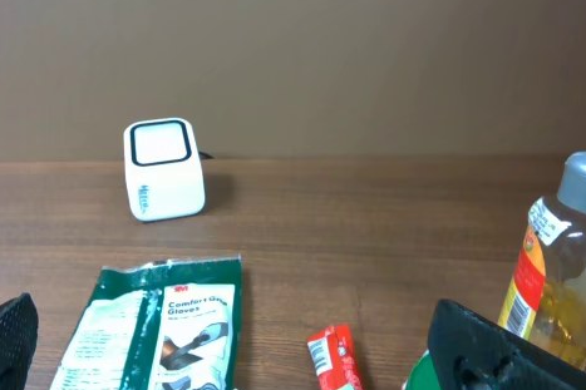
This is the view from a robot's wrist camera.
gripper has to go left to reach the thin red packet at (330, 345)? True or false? False
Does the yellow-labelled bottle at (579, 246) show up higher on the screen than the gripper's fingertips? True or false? True.
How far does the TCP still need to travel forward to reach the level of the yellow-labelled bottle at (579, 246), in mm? I'd say 108 mm.
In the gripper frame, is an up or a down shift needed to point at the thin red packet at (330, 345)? To aim directly at the thin red packet at (330, 345), the end effector must shift, in its own frame, down.
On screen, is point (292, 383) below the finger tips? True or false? True.
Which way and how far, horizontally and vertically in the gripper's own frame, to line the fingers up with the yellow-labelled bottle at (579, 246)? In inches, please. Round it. The in-plane displacement from the gripper axis to the yellow-labelled bottle at (579, 246) amounts to 7 in to the right and 2 in down.
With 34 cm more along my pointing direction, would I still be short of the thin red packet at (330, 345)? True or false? False
